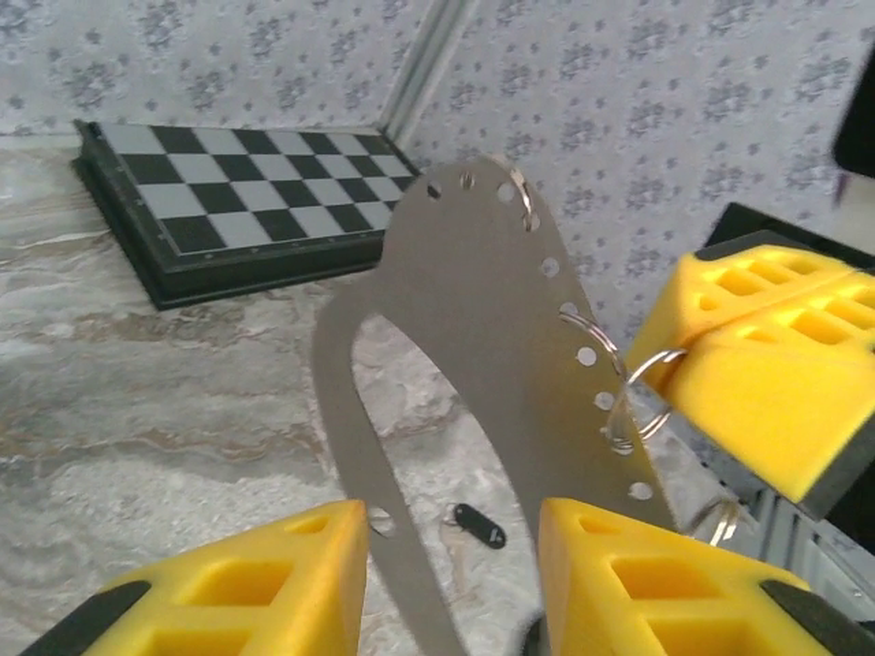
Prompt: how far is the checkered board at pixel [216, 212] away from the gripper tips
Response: Approx. 43.0 cm

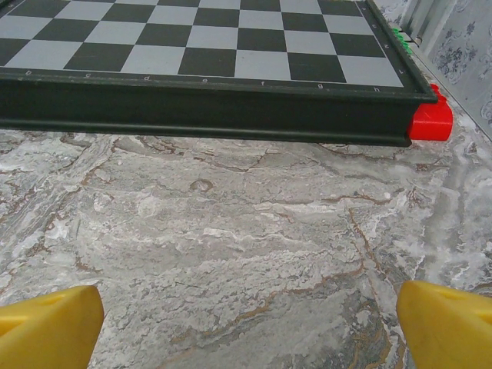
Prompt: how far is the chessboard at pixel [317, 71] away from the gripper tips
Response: Approx. 18.1 cm

